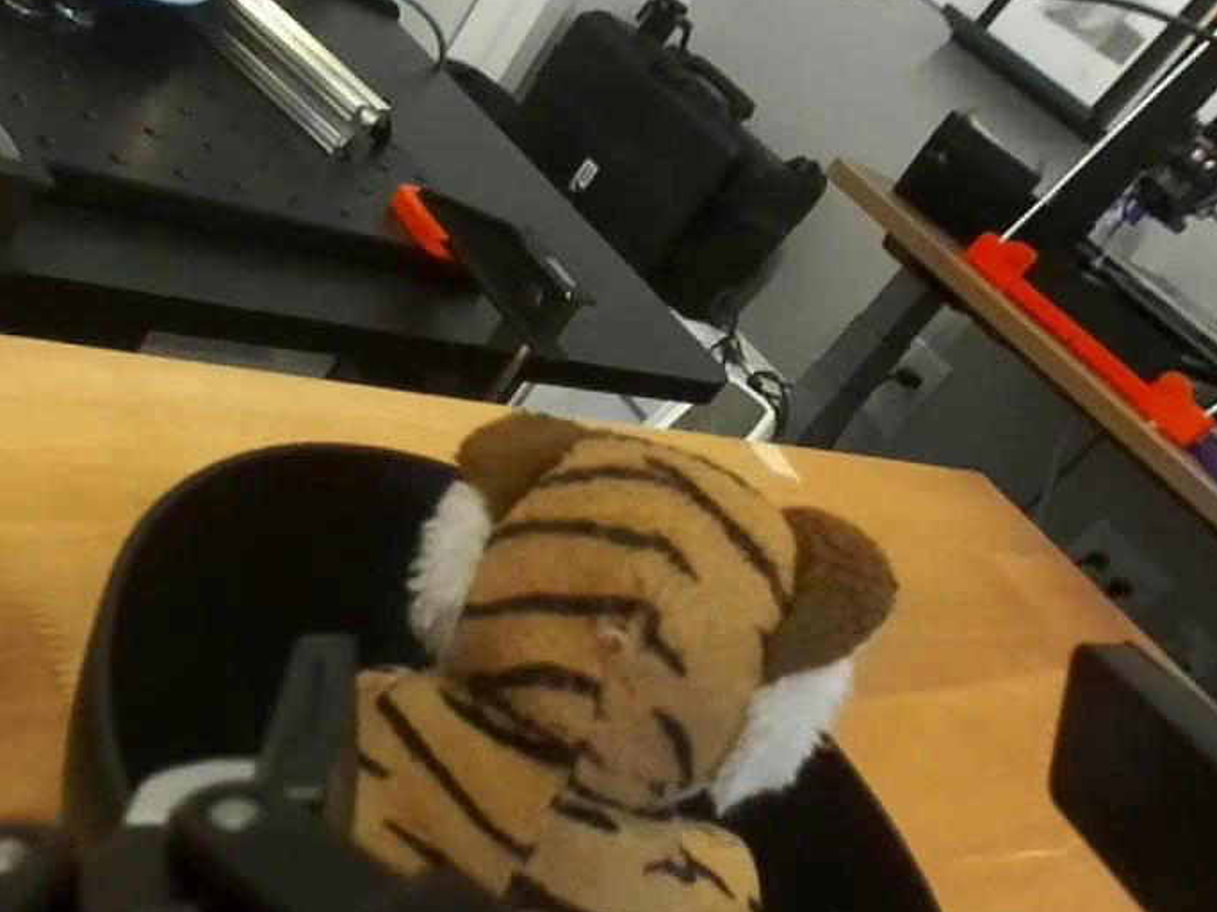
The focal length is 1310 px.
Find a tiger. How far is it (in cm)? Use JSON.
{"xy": [622, 604], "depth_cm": 18.6}
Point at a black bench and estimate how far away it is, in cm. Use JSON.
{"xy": [118, 161], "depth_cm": 43.2}
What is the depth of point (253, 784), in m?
0.119
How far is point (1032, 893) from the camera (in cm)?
42.1
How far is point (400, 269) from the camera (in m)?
0.521
